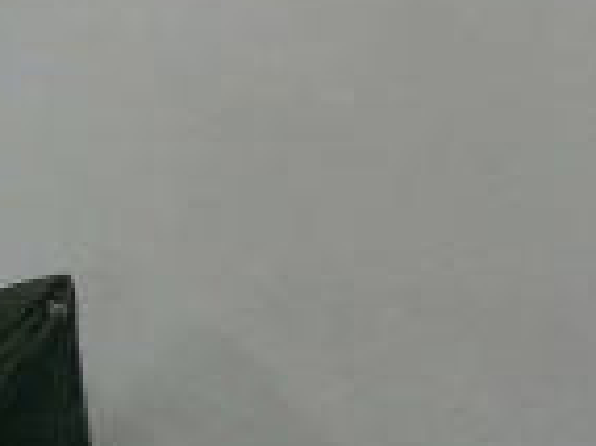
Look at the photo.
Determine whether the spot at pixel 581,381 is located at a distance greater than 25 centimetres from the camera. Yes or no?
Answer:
no
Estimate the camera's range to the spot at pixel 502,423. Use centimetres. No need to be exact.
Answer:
10 centimetres
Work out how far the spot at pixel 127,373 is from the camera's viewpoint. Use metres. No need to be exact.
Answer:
0.11 metres
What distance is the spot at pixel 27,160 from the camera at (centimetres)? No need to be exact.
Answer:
13 centimetres
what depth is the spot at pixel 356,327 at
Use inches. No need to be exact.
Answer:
4 inches
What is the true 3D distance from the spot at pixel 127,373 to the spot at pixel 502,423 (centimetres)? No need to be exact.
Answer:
5 centimetres
